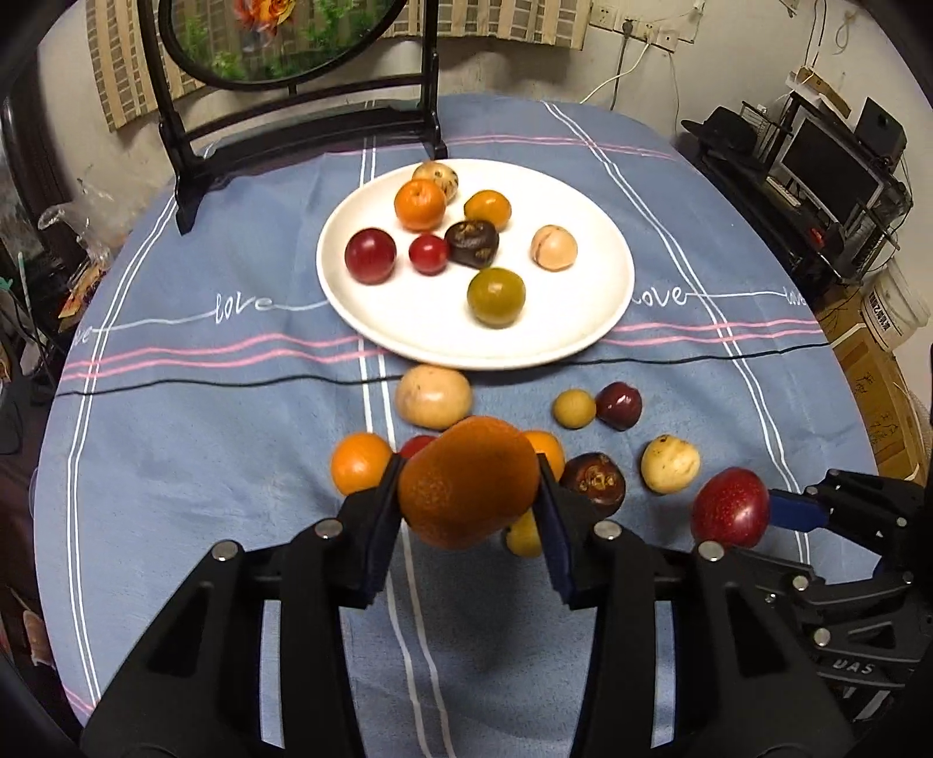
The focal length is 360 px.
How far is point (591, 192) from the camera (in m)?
0.356
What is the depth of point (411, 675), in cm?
14.0
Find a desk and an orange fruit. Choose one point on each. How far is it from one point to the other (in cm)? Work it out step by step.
Desk: at (174, 466), depth ≈ 18.4 cm
Orange fruit: at (469, 480), depth ≈ 8.9 cm
Offset across the image ≈ 21.1 cm
Depth offset = 18.4 - 8.9 = 9.5 cm
Straight-line distance = √(offset across the image² + depth offset²) = √(21.1² + 9.5²) = 23.1 cm
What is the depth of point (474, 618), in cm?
16.0
